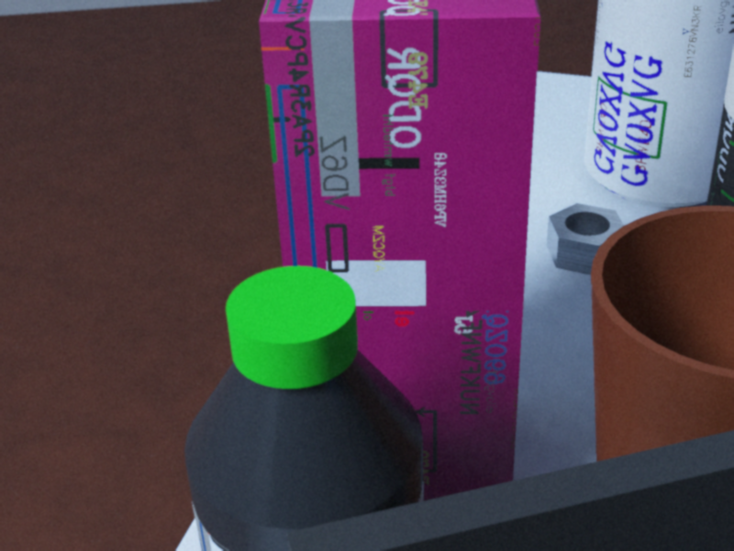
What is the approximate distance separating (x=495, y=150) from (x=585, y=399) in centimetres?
17.3

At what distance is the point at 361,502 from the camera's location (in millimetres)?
253

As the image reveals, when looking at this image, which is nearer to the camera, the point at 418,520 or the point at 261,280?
the point at 418,520

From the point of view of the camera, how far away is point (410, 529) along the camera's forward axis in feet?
0.718

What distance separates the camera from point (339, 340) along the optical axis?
0.798ft

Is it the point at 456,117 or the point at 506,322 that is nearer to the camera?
the point at 456,117

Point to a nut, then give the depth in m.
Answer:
[571, 232], 0.493 m

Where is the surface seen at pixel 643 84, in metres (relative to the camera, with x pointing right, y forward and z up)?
(0.129, 0.503, 0.089)

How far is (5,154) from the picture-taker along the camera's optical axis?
2.179 metres

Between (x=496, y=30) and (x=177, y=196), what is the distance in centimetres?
180.1

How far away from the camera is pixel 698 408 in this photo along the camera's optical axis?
0.893 feet

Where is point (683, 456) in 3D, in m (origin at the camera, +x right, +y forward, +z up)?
(0.068, 0.233, -0.039)

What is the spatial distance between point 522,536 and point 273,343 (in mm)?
67

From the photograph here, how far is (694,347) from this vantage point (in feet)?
1.136

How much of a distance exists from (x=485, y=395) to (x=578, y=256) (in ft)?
0.578

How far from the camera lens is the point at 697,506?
0.767ft

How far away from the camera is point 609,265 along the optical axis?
1.020 ft

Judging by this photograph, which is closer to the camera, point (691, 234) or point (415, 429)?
point (415, 429)
